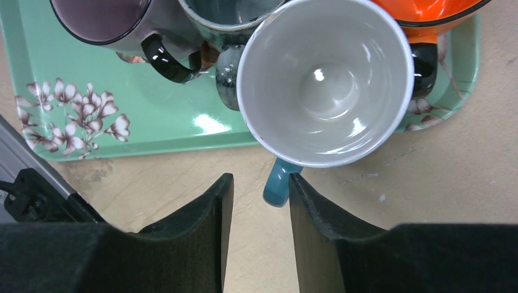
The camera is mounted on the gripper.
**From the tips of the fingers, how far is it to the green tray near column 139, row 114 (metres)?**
0.187

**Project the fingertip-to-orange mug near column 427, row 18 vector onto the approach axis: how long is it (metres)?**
0.050

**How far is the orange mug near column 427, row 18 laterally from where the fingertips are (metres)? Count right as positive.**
0.082

